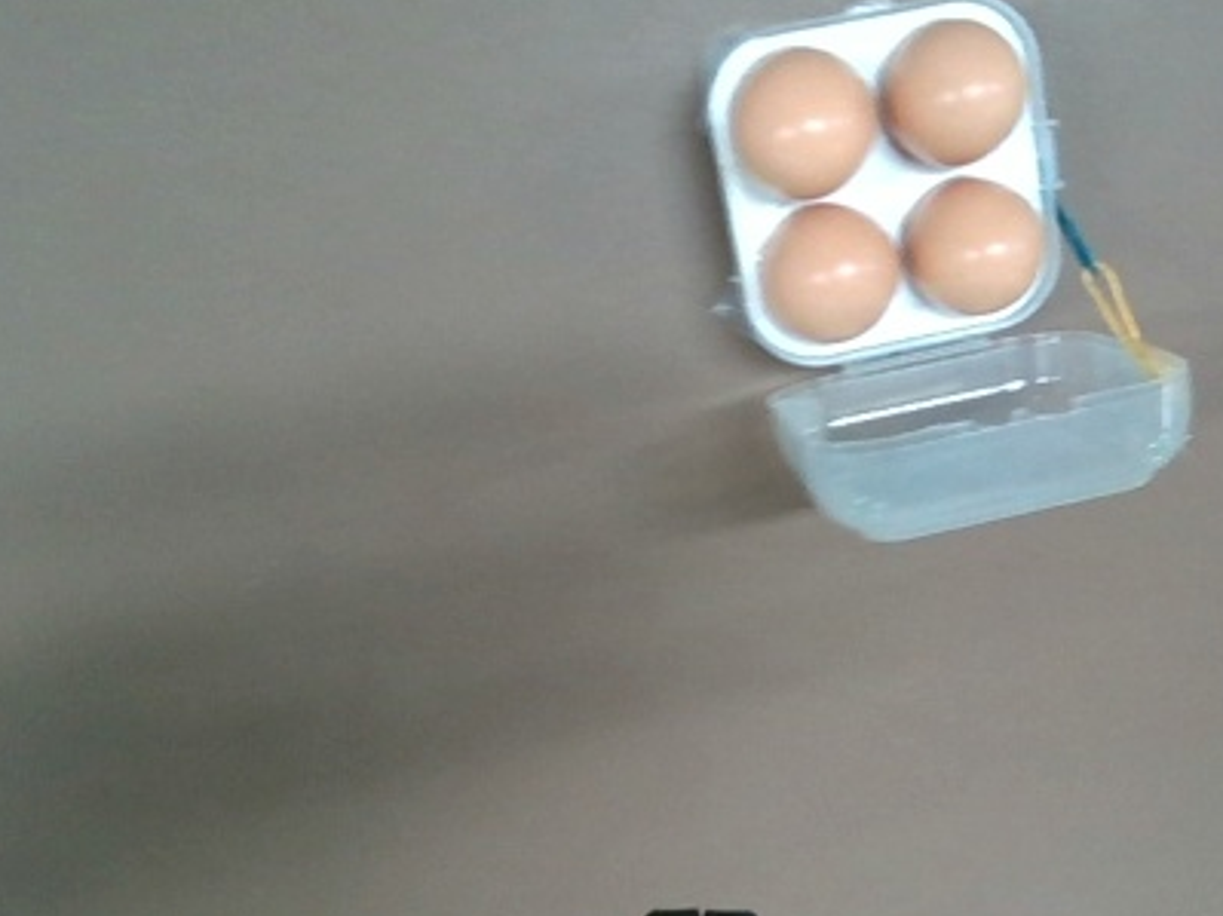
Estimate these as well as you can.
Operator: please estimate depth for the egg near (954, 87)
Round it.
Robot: 34 cm
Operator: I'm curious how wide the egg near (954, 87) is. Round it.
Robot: 4 cm
